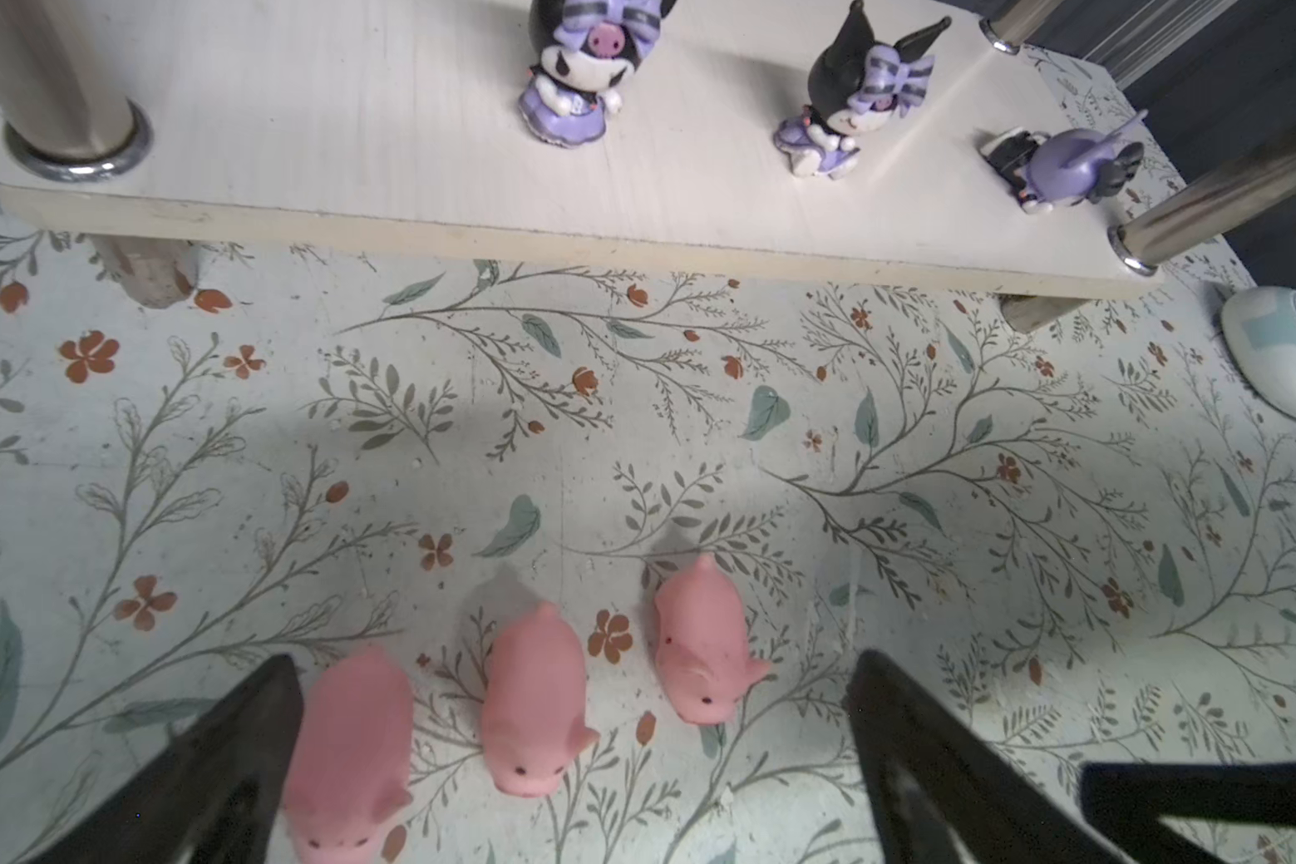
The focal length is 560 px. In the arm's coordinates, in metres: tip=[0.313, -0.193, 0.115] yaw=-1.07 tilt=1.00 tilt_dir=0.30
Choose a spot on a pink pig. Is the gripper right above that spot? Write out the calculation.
Pink pig: pixel (537, 733)
Where the gripper would land: (482, 695)
Gap right in the picture ~ 0.015 m
Gap up in the picture ~ -0.010 m
Picture right, in the arm's axes = (cos(yaw), sin(yaw)) = (cos(-1.07), sin(-1.07)) = (0.480, -0.877)
Picture up, in the arm's axes = (-sin(yaw), cos(yaw)) = (0.877, 0.480)
Move = gap right * picture right + gap up * picture up = 0.015 * (0.480, -0.877) + (-0.010) * (0.877, 0.480) = (-0.002, -0.018) m
New position = tip + move = (0.313, -0.193) + (-0.002, -0.018) = (0.311, -0.211) m
Distance to move = sqrt((-0.002)**2 + (-0.018)**2) = 0.018 m
Lined up (within 0.02 m)? 0.018 < 0.02, so yes
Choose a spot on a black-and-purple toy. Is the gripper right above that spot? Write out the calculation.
Black-and-purple toy: pixel (598, 9)
Where the gripper would land: (482, 695)
Gap right in the picture ~ 0.003 m
Gap up in the picture ~ 0.152 m
Picture right, in the arm's axes = (cos(yaw), sin(yaw)) = (cos(-1.07), sin(-1.07)) = (0.480, -0.877)
Picture up, in the arm's axes = (-sin(yaw), cos(yaw)) = (0.877, 0.480)
Move = gap right * picture right + gap up * picture up = 0.003 * (0.480, -0.877) + 0.152 * (0.877, 0.480) = (0.135, 0.070) m
New position = tip + move = (0.313, -0.193) + (0.135, 0.070) = (0.448, -0.123) m
Distance to move = sqrt(0.135**2 + 0.070**2) = 0.152 m
Lined up (within 0.02 m)? 0.152 >= 0.02, so no
